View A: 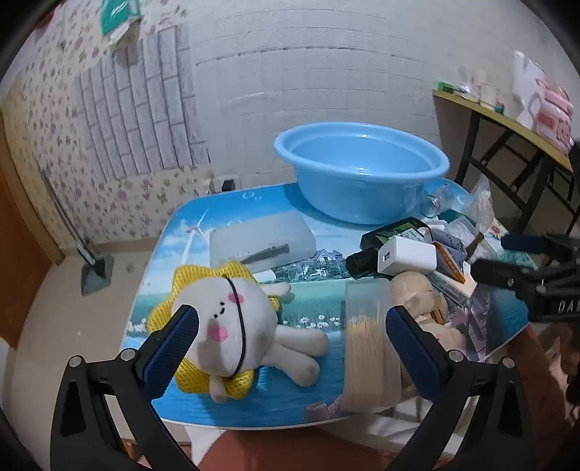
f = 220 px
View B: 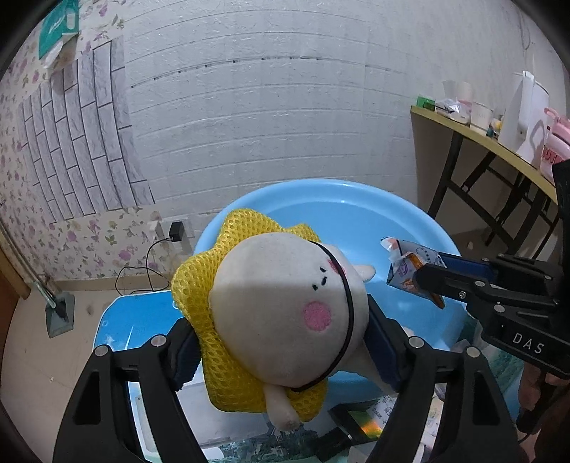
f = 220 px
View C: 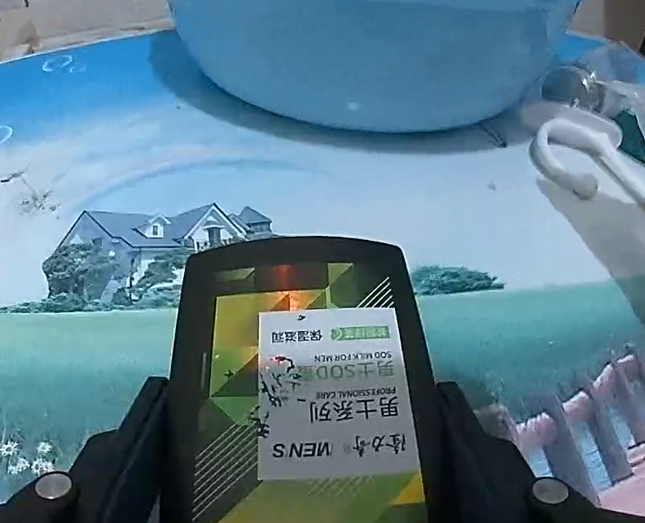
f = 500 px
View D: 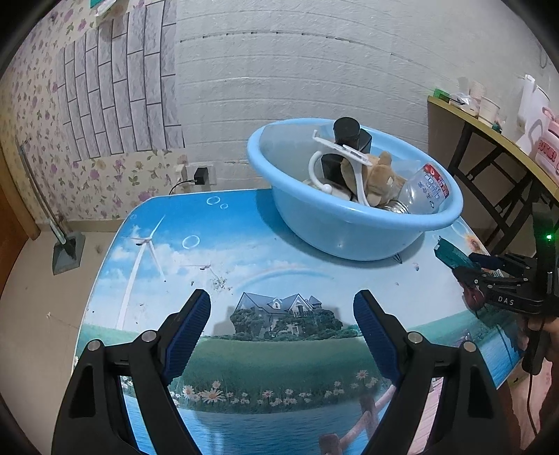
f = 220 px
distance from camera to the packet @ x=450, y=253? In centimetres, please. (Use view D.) 23.0
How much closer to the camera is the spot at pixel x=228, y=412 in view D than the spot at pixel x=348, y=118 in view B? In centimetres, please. 46.1
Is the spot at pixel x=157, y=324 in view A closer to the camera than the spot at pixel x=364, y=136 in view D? Yep.
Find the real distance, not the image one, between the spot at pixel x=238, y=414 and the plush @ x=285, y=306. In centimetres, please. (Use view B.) 15.9
